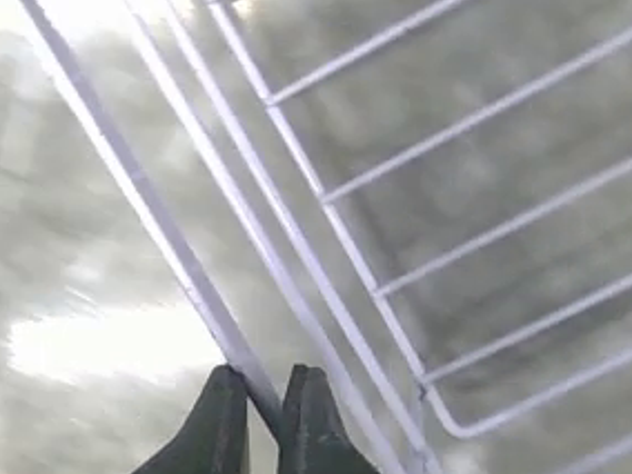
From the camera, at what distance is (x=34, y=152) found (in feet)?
0.823

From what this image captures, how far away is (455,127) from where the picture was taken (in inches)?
9.85

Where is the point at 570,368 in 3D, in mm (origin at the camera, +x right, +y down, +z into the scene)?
(79, 41, 268)

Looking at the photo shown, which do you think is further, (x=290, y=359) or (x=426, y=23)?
(x=290, y=359)

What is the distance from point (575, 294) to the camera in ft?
0.860

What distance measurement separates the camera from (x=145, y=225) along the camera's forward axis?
10.09 inches

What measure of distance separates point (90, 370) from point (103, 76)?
0.292 feet

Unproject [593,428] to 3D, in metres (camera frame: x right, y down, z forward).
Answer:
(0.088, 0.061, 0.273)

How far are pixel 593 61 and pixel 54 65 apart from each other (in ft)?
0.494

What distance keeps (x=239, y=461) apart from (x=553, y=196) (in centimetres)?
18.0

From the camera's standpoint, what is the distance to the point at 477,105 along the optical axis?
24.9 centimetres

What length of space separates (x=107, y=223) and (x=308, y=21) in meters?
0.082

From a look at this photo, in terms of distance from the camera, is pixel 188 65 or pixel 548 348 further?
pixel 548 348

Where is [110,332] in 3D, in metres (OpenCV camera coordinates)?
(-0.063, 0.029, 0.264)

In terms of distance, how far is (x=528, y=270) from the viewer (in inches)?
10.25

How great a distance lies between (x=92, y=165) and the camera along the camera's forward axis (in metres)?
0.252

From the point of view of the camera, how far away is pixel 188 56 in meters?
0.245

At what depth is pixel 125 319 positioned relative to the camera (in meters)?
0.263

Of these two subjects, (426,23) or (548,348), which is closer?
(426,23)

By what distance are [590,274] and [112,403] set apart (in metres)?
0.152

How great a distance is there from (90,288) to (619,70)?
0.166 meters
